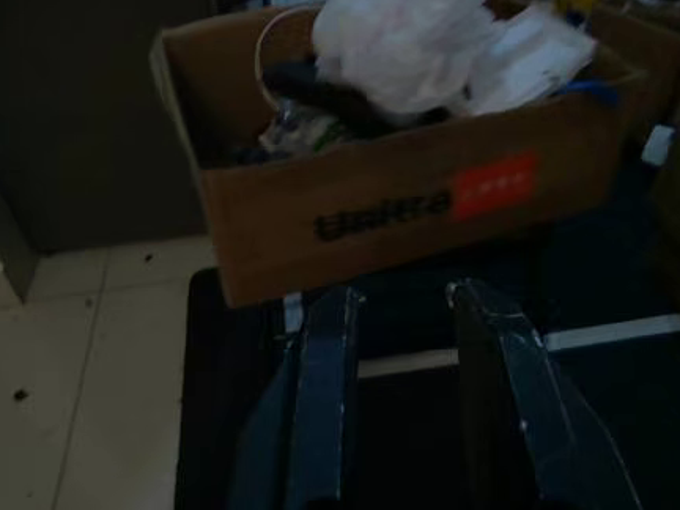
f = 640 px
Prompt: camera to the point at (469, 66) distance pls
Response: The camera is 574 millimeters from the point at (469, 66).

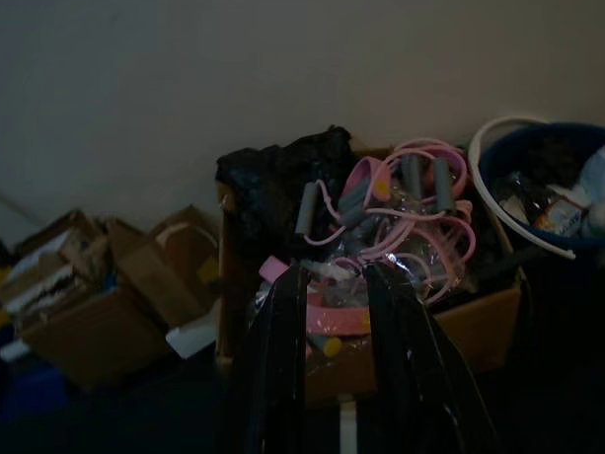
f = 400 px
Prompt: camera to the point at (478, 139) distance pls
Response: The camera is 744 millimeters from the point at (478, 139).

